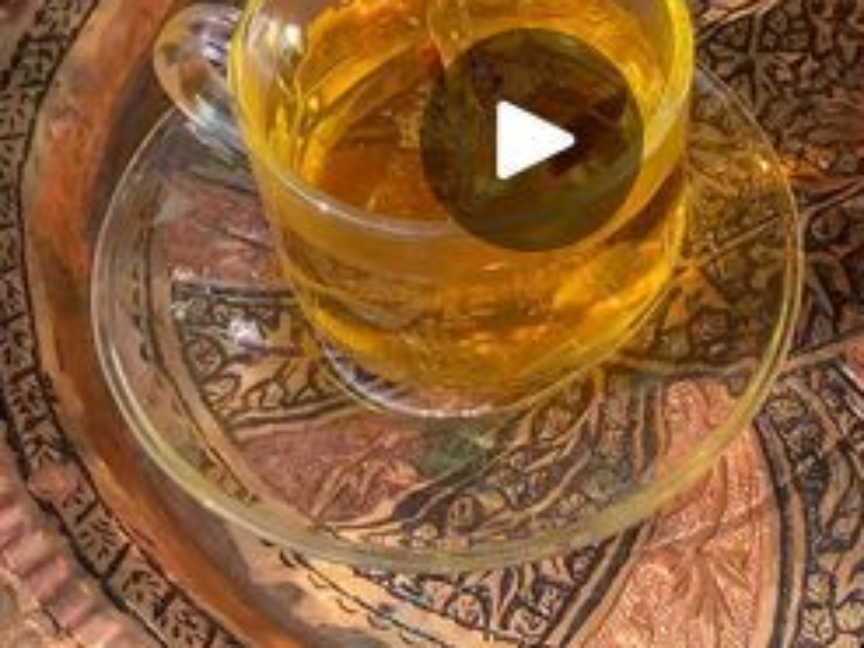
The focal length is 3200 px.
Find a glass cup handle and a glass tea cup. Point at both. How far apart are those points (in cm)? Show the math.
Glass cup handle: at (201, 75), depth ≈ 62.4 cm
Glass tea cup: at (369, 166), depth ≈ 60.4 cm
Gap in the image plane ≈ 3.8 cm
Depth gap = 62.4 - 60.4 = 2.0 cm
Distance = sqrt(gap in the image plane^2 + depth gap^2) = sqrt(3.8^2 + 2.0^2) = 4.3 cm
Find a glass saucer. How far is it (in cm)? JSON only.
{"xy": [407, 471], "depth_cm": 59.9}
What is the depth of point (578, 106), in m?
0.598
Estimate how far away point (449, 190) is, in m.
0.593
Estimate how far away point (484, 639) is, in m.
0.594
